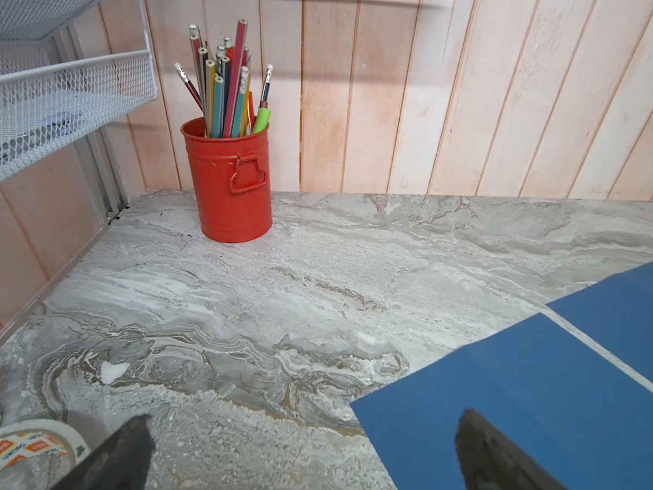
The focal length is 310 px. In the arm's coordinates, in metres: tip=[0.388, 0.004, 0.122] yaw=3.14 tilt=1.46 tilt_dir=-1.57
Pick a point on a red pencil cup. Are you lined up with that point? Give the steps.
Red pencil cup: pixel (233, 185)
Going straight down, the gripper lands: below the picture
Gap right in the picture ~ -0.073 m
Gap up in the picture ~ 0.245 m
Picture right, in the arm's axes = (cos(yaw), sin(yaw)) = (cos(3.14), sin(3.14)) = (-1.000, 0.002)
Picture up, in the arm's axes = (-sin(yaw), cos(yaw)) = (-0.002, -1.000)
Move = gap right * picture right + gap up * picture up = -0.073 * (-1.000, 0.002) + 0.245 * (-0.002, -1.000) = (0.073, -0.245) m
New position = tip + move = (0.388, 0.004) + (0.073, -0.245) = (0.461, -0.241) m
Distance to move = sqrt(0.073**2 + (-0.245)**2) = 0.256 m
Lined up (within 0.02 m)? 0.256 >= 0.02, so no
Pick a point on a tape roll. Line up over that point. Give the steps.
Tape roll: pixel (9, 460)
Going straight down, the gripper lands: below the picture
Gap right in the picture ~ -0.175 m
Gap up in the picture ~ 0.036 m
Picture right, in the arm's axes = (cos(yaw), sin(yaw)) = (cos(3.14), sin(3.14)) = (-1.000, 0.002)
Picture up, in the arm's axes = (-sin(yaw), cos(yaw)) = (-0.002, -1.000)
Move = gap right * picture right + gap up * picture up = -0.175 * (-1.000, 0.002) + 0.036 * (-0.002, -1.000) = (0.175, -0.036) m
New position = tip + move = (0.388, 0.004) + (0.175, -0.036) = (0.563, -0.032) m
Distance to move = sqrt(0.175**2 + (-0.036)**2) = 0.179 m
Lined up before the move (within 0.02 m)? 0.179 >= 0.02, so no
